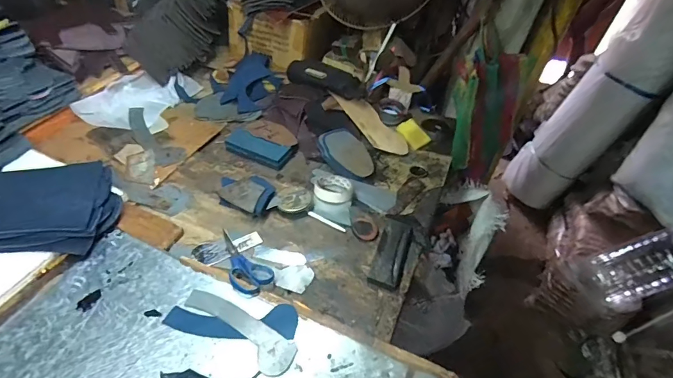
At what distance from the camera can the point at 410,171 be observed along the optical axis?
96.0 cm

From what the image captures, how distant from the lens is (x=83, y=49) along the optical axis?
3.350 feet

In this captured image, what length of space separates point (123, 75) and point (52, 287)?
2.036 ft

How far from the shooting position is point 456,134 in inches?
39.42

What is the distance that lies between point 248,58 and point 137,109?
0.336 metres

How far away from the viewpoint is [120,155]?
2.963ft

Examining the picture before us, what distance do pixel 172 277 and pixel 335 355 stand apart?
0.310 m

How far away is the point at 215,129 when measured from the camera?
99.7cm

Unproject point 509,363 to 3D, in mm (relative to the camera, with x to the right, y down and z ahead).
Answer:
(687, 692, 1571)

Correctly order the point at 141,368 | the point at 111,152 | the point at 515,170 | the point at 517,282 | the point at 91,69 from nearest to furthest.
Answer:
the point at 141,368 < the point at 111,152 < the point at 91,69 < the point at 517,282 < the point at 515,170

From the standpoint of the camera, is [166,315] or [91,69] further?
[91,69]

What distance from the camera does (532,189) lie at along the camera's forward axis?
6.692 feet

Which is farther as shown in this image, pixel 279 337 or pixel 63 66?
pixel 63 66

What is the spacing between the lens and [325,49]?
1.376m

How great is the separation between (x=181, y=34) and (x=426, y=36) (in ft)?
2.606

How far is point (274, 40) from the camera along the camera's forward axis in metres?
1.139

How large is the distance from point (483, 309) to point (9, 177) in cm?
167.8

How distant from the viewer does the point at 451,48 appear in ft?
3.394

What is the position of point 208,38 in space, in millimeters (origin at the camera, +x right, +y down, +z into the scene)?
(-363, -426, 1126)

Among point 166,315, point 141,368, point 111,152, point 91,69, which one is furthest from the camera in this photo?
point 91,69

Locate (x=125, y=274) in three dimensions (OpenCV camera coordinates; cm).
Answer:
(-36.1, 14.6, 67.7)

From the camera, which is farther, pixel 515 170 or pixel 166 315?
pixel 515 170
